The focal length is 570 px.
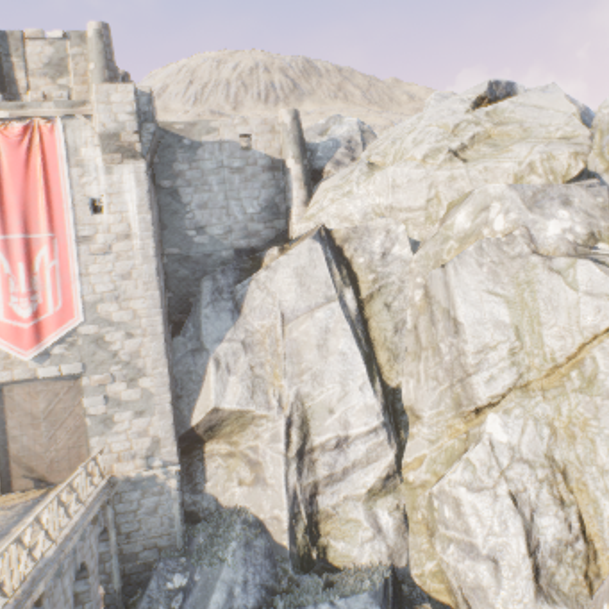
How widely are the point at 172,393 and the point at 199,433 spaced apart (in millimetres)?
1877

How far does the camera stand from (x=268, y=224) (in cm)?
2666

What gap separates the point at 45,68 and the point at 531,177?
74.5 feet

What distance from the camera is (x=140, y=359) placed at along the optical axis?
75.7 ft

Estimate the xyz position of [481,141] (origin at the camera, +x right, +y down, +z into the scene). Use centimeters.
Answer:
(774, -711, 2366)

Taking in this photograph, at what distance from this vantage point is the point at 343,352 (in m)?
22.1

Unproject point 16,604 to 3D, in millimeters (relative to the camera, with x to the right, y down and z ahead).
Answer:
(-5827, 6155, 13233)

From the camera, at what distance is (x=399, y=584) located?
1881 cm

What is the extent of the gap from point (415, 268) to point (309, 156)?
9.26 meters

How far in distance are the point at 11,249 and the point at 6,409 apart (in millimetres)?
5849

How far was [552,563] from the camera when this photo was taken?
47.3 ft

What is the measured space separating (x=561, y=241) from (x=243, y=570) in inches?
597

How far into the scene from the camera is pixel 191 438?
23.9 m

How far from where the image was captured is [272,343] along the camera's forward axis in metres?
23.7

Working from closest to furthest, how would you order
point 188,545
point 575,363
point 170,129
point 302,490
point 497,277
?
point 575,363, point 497,277, point 302,490, point 188,545, point 170,129

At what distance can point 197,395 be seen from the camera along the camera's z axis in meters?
23.9

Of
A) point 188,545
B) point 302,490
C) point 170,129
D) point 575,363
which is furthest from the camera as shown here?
point 170,129

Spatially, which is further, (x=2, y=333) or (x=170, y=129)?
(x=170, y=129)

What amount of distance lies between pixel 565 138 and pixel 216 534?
19.8 meters

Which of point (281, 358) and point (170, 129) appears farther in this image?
point (170, 129)

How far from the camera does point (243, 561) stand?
20544mm

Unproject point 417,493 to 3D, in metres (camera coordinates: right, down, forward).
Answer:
(3.90, 6.34, 19.44)
